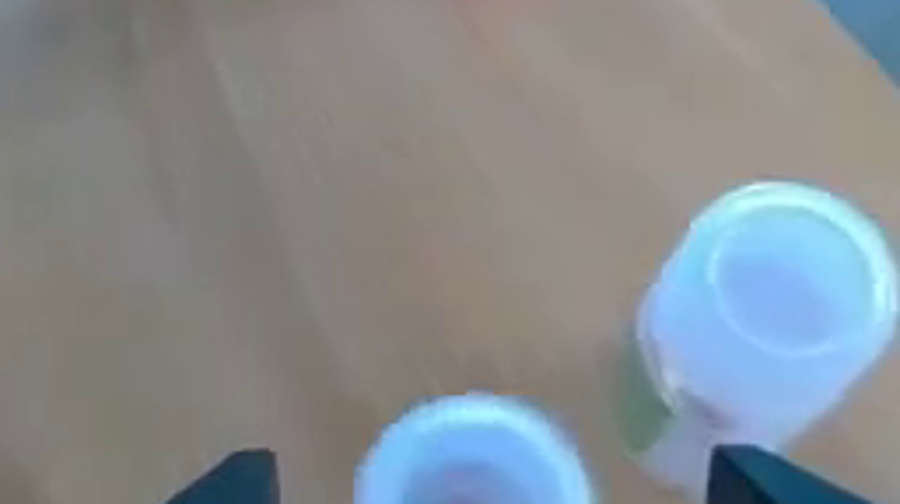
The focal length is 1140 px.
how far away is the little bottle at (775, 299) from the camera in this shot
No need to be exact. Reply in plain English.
From where the picture was taken, the little bottle at (775, 299) is about 16 cm away.

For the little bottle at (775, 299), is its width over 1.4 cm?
Yes

